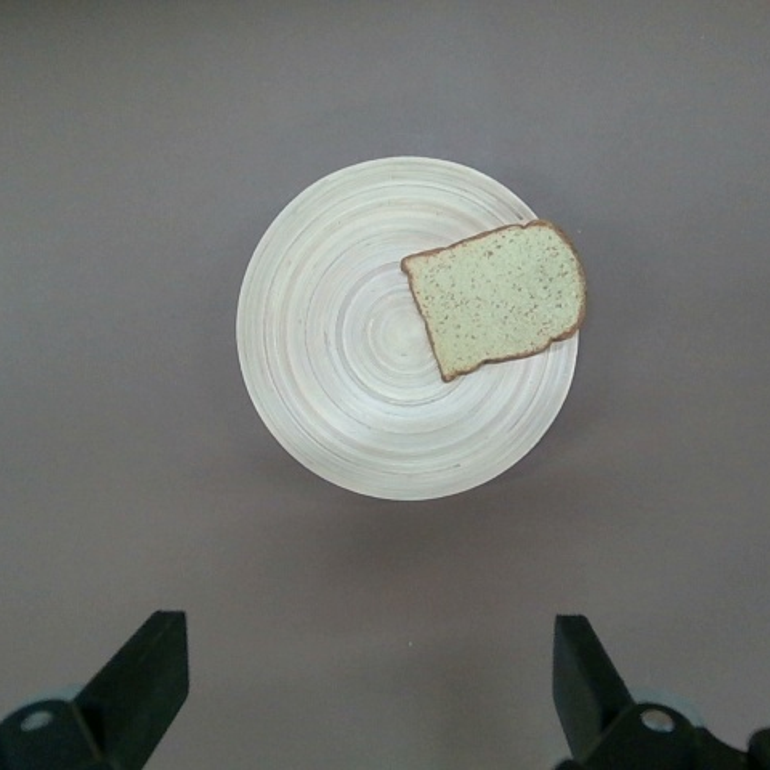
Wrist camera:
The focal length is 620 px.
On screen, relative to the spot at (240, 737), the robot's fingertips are higher.
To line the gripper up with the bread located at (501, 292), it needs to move 8.5 centimetres to the right.
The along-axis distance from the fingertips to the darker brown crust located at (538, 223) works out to 35.9 centimetres.
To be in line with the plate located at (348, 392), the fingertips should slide 5.0 centimetres to the left.
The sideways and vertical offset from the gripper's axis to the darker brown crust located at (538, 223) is 11.2 centimetres to the right and 16.9 centimetres up.
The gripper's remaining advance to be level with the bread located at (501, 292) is 37.5 centimetres.
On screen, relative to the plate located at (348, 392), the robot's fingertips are lower.
